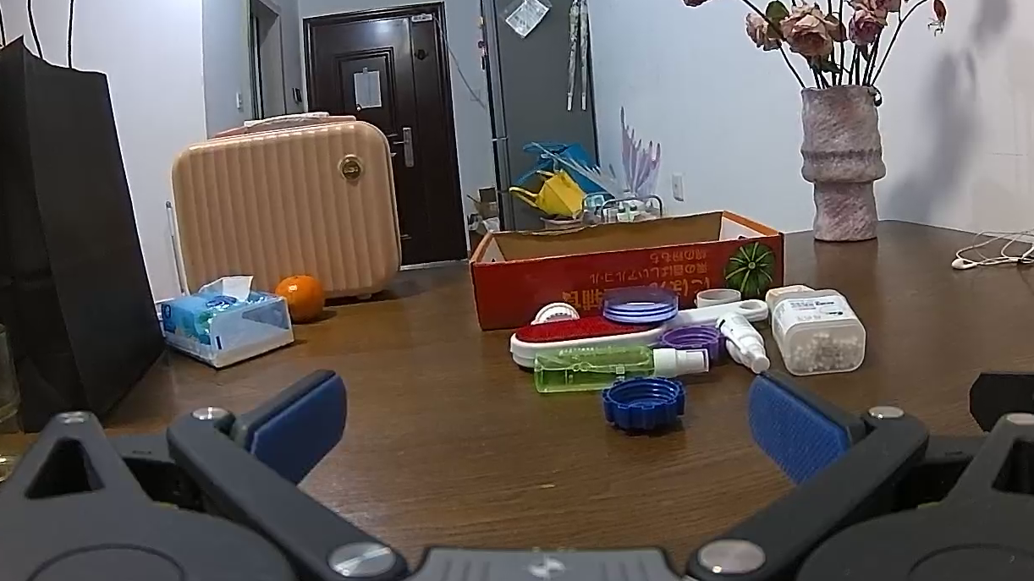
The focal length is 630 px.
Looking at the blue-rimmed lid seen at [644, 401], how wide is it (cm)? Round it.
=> 5 cm
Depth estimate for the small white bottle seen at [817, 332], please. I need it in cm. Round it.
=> 44 cm
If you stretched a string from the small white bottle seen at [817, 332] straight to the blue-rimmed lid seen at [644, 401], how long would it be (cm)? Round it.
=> 15 cm
